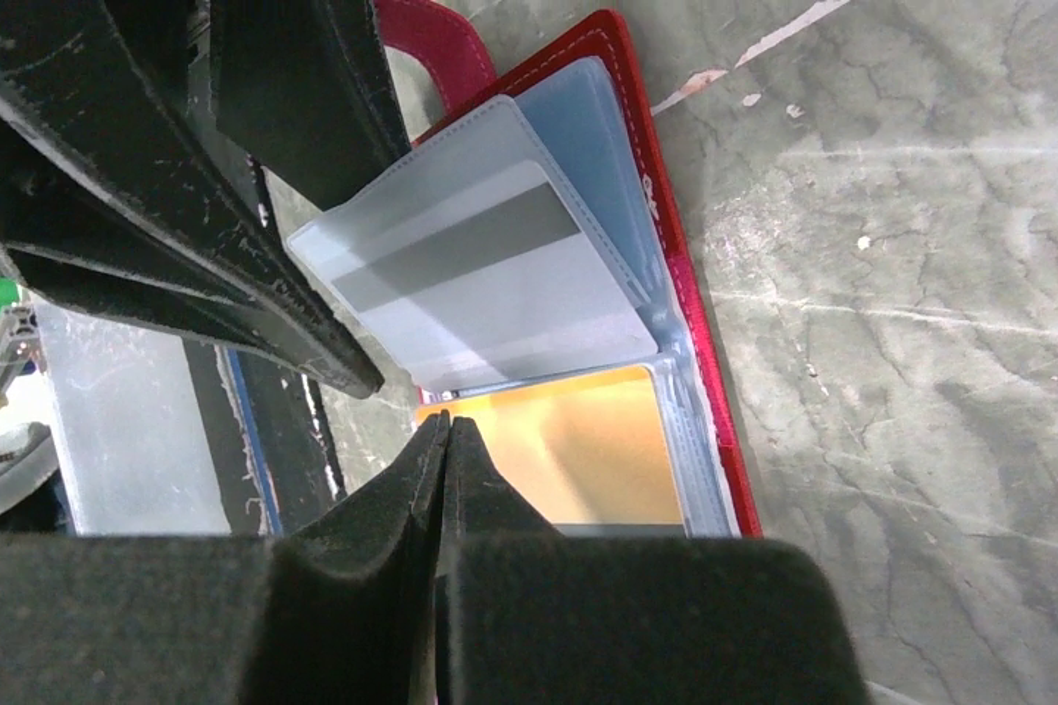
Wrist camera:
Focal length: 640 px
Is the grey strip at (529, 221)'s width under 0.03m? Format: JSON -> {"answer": true}
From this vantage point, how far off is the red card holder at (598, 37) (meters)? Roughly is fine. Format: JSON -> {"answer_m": 0.14}
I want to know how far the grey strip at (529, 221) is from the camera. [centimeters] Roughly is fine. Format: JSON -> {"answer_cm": 14}
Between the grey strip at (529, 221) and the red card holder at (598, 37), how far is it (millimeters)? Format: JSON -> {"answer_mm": 47}
